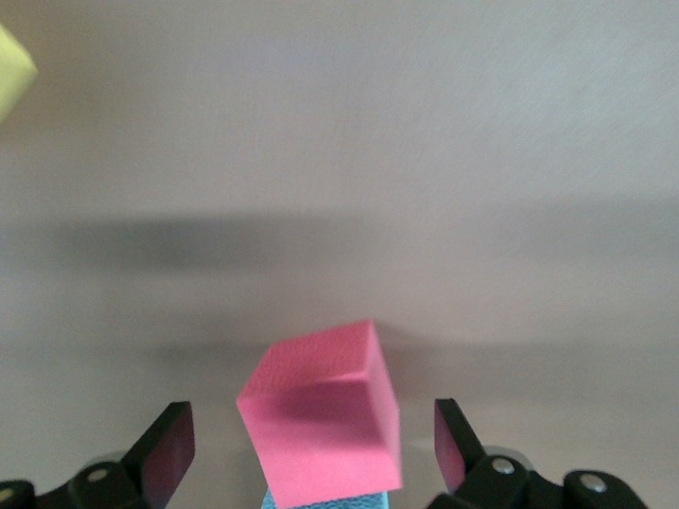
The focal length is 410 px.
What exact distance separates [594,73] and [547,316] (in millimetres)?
118

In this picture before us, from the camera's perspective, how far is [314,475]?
0.549 ft

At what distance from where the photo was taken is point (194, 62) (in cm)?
20.1

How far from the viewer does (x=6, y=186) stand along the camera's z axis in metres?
0.225

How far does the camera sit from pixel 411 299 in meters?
0.218

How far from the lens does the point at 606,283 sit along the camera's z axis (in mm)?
206

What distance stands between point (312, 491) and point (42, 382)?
0.197m

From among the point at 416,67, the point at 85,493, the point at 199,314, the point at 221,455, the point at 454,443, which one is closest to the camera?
the point at 85,493

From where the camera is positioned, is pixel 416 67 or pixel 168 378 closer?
pixel 416 67

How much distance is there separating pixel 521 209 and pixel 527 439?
0.432ft

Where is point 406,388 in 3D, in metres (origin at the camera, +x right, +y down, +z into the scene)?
(0.036, 0.075, 0.231)

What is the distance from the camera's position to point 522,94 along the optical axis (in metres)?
0.189

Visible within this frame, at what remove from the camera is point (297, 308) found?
22.6cm

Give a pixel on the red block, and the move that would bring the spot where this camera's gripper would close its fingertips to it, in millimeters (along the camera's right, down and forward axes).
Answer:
(325, 414), offset (4, 2, -3)

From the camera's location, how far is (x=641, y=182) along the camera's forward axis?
19.3 centimetres

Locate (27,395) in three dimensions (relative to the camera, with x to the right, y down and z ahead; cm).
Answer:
(-20.1, 8.8, 25.9)

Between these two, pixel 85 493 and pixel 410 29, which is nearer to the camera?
pixel 85 493

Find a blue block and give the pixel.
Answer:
[363,503]

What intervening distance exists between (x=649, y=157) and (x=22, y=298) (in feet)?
1.133
